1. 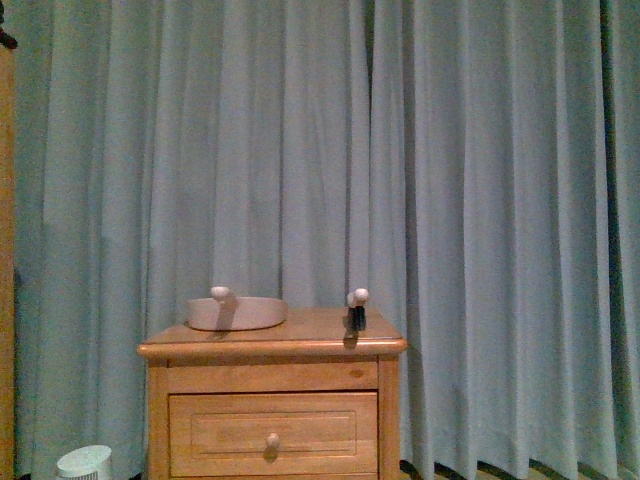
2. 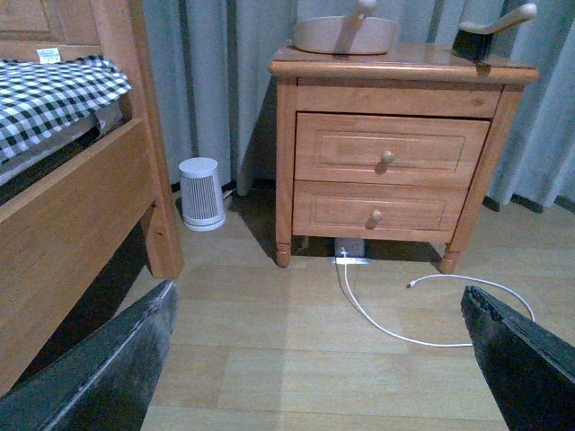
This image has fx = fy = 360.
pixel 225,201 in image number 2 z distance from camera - 1.218 m.
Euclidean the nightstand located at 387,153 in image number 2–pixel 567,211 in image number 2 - 0.878 m.
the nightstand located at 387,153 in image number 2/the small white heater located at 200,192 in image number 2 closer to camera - The nightstand.
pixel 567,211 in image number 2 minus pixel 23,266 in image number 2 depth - 0.807 m.
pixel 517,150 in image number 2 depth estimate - 1.035 m.
